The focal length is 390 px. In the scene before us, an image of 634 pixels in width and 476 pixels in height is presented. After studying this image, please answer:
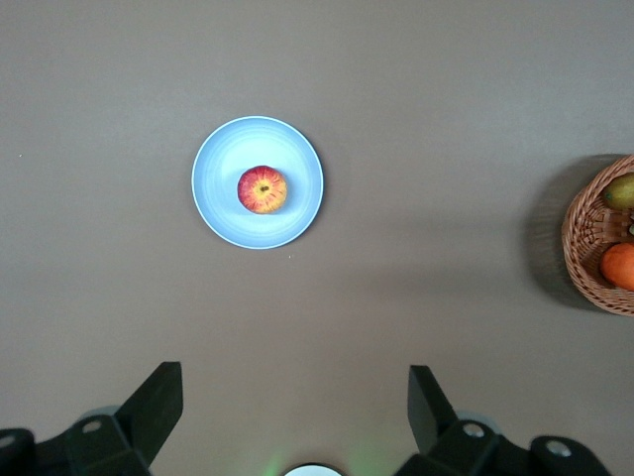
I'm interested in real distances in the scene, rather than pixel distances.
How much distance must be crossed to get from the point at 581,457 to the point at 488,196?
0.558m

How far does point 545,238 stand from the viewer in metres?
0.609

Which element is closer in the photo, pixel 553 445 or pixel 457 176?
pixel 553 445

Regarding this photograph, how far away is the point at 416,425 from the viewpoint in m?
0.138

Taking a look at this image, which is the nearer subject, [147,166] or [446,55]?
[446,55]

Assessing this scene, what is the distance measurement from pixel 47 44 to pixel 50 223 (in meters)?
0.273

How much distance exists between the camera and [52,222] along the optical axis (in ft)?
2.037

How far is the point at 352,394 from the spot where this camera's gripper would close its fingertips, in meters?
0.544

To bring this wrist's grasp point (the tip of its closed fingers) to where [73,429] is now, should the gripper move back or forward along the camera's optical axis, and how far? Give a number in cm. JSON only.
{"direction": "back", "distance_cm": 6.1}

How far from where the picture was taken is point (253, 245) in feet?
1.968

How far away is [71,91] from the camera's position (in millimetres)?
583

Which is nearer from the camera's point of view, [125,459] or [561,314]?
[125,459]

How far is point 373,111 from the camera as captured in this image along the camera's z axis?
57.9 cm

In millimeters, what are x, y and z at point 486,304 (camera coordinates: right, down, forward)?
(275, 103, 631)

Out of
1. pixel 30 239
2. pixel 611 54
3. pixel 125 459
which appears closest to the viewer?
pixel 125 459

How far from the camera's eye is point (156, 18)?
1.842 ft

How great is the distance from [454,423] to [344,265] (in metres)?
0.512

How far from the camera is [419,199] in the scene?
1.976 ft

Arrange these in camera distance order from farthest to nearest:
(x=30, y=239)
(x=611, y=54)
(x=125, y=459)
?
(x=30, y=239) > (x=611, y=54) > (x=125, y=459)

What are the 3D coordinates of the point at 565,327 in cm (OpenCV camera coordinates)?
(40.8, 14.2, 63.5)

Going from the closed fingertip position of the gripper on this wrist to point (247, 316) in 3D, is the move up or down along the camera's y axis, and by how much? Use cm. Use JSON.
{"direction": "down", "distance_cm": 6.3}

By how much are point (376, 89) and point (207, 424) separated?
0.634 metres

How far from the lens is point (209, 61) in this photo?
571mm

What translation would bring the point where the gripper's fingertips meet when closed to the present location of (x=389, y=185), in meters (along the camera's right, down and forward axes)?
(0.119, -0.150, 0.435)

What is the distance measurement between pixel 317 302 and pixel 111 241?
35.2 cm

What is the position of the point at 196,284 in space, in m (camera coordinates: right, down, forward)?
(-0.205, 0.069, 0.635)
